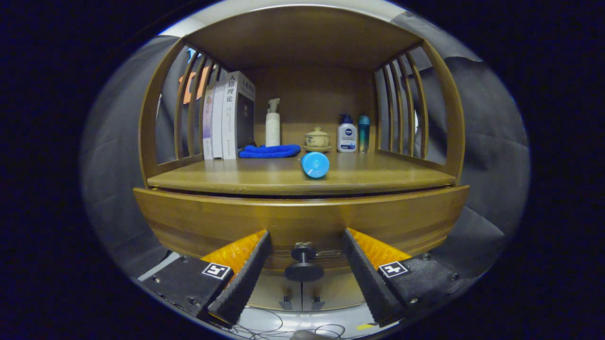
[INFO] the slim teal bottle near <363, 133>-the books near <231, 115> closer to camera: the books
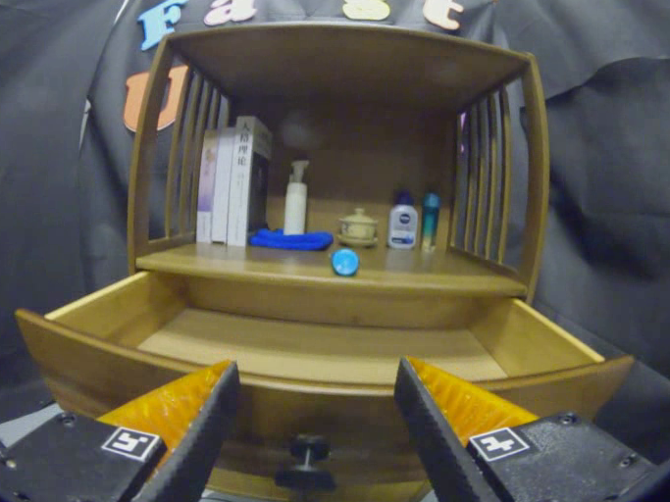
[INFO] the surface at <520, 69>-the teal bottle near <431, 221> closer to camera: the surface at <520, 69>
